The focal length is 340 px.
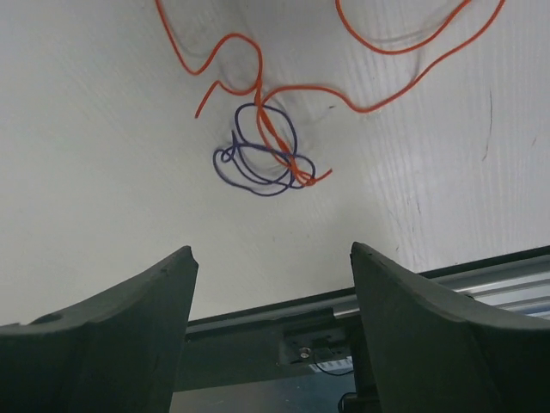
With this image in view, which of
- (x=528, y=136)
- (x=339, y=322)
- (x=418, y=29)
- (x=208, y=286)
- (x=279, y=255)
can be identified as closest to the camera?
(x=418, y=29)

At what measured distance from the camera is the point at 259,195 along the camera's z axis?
0.244 metres

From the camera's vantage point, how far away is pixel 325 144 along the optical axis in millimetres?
214

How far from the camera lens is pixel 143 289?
9.5cm

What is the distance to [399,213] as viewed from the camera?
9.90 inches

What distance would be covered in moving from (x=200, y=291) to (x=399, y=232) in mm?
195

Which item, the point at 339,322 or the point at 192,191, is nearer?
the point at 192,191

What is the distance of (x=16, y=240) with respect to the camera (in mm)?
289

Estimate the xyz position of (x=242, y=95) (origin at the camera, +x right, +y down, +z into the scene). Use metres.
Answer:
(-0.019, -0.067, 0.194)

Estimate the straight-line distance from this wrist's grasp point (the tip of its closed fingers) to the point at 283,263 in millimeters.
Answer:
150

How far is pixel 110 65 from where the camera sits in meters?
0.185

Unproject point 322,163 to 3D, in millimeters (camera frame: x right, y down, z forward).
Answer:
(31, -32, 223)

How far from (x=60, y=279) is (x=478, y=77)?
0.381m

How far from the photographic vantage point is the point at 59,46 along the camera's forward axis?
179 millimetres

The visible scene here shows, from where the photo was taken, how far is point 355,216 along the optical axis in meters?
0.255

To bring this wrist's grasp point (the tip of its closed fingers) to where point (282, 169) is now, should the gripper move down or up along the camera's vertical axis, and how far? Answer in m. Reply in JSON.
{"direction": "up", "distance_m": 0.046}

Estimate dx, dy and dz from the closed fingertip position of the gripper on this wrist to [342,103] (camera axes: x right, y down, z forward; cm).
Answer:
(4.0, -8.0, 4.5)

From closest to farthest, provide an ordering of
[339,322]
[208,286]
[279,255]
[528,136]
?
[528,136] < [279,255] < [208,286] < [339,322]

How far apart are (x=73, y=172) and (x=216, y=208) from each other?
10.4 centimetres

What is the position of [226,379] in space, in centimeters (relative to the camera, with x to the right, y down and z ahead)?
(-7.0, 23.7, 46.8)

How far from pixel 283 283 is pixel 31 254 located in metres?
0.231

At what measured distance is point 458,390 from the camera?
0.066 m

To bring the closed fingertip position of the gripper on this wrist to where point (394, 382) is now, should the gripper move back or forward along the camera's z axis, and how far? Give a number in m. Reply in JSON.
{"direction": "back", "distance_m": 0.050}

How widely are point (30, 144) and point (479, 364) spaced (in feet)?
0.878

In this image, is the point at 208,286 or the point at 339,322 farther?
the point at 339,322

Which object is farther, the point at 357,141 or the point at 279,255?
the point at 279,255

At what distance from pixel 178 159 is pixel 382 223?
158 mm
